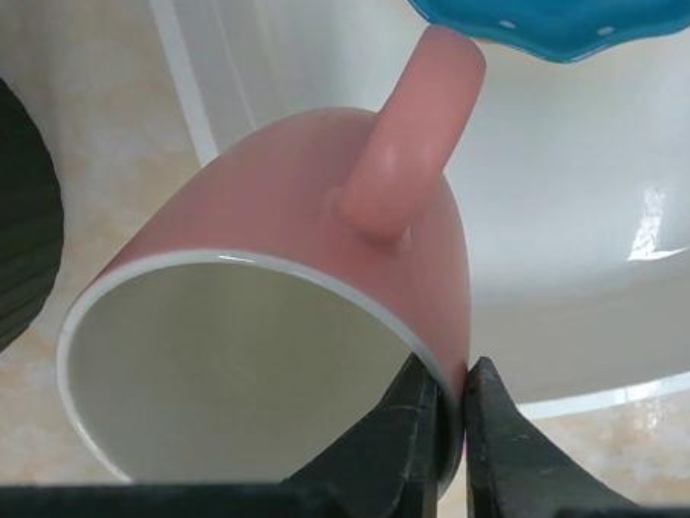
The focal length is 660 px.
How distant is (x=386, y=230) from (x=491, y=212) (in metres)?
0.21

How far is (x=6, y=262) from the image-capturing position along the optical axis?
309mm

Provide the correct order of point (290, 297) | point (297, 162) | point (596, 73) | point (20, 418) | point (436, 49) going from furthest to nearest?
point (20, 418) → point (596, 73) → point (290, 297) → point (297, 162) → point (436, 49)

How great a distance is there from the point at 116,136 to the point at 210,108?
106 millimetres

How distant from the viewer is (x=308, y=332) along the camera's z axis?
181 millimetres

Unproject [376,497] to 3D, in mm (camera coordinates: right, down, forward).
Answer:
(4, 27, 72)

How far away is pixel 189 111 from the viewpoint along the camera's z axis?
24.8cm

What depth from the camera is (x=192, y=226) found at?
0.404 ft

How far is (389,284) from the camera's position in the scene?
11.7 centimetres

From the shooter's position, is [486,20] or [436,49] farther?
[486,20]

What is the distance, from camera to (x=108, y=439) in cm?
14.9

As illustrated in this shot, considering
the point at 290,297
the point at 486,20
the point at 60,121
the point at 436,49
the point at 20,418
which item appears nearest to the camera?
the point at 436,49

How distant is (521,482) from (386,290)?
47mm

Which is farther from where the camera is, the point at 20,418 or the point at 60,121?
the point at 20,418

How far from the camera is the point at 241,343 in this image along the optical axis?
0.18 m

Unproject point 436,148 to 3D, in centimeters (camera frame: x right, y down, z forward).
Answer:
(1.6, -1.9, 11.1)

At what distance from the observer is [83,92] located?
0.34 metres

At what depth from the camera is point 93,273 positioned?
1.172 ft

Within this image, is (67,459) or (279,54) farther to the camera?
(67,459)

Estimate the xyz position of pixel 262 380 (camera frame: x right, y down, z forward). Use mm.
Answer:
(-21, 32, 177)

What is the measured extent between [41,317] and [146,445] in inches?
9.37

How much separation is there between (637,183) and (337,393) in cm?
21.0

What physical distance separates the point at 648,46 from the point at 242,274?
0.752 feet
